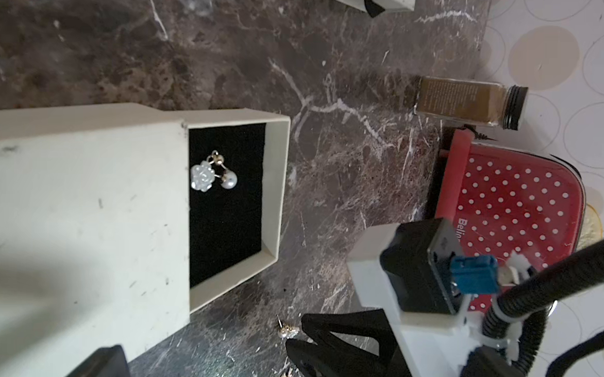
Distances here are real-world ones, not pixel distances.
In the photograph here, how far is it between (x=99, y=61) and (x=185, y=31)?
0.039 meters

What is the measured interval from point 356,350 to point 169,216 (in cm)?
17.7

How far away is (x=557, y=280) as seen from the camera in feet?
0.400

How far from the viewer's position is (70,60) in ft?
0.375

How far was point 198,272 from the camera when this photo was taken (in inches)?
6.23

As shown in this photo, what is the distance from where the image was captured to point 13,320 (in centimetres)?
8.7

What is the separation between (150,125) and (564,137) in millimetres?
737

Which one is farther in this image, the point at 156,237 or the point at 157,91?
the point at 157,91

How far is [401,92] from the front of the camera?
14.39 inches

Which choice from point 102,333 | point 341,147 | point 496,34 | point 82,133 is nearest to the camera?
point 82,133

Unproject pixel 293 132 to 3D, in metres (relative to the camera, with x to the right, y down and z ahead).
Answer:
(-0.006, -0.035, 0.227)

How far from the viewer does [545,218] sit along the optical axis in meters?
0.488

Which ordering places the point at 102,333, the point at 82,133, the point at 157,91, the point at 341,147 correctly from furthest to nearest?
1. the point at 341,147
2. the point at 157,91
3. the point at 102,333
4. the point at 82,133

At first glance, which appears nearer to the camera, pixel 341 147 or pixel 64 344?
pixel 64 344

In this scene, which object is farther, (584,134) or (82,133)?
(584,134)

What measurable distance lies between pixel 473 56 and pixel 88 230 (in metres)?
0.644

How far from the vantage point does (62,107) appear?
113 mm

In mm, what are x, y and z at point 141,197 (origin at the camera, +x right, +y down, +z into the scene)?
(-51, 2, 108)

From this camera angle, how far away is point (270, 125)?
0.173 m

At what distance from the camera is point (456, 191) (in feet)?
1.736

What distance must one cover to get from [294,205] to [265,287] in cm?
5.8

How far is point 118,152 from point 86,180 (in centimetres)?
1.1

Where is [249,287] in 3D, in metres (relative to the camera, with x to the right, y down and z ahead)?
(-0.035, 0.060, 0.230)
